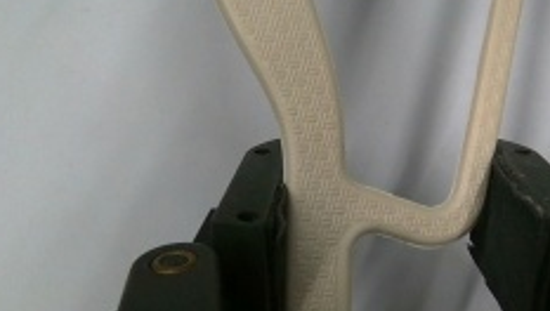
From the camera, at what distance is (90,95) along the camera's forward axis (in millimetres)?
134

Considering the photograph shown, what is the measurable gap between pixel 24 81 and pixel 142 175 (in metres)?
0.04

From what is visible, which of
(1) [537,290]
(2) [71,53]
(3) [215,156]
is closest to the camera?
(1) [537,290]

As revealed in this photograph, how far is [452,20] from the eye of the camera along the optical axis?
0.12m

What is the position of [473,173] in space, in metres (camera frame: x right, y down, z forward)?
(0.035, 0.003, 0.087)

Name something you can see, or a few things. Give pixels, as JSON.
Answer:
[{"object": "cream hanger", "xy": [312, 123]}]

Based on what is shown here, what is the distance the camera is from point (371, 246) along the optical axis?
0.324 feet

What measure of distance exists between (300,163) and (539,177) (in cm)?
3.9

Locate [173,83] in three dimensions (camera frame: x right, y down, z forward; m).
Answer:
(-0.024, -0.017, 0.132)

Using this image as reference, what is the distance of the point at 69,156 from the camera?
12.9 centimetres

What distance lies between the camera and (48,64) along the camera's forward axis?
138 mm

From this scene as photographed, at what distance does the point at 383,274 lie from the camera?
101 millimetres

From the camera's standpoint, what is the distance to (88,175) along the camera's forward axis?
5.01 inches

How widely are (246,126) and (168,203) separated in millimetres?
27

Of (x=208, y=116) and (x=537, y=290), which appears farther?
(x=208, y=116)

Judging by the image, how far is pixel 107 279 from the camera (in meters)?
0.12

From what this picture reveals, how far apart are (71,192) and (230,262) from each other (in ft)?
0.22

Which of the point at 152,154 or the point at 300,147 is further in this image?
the point at 152,154
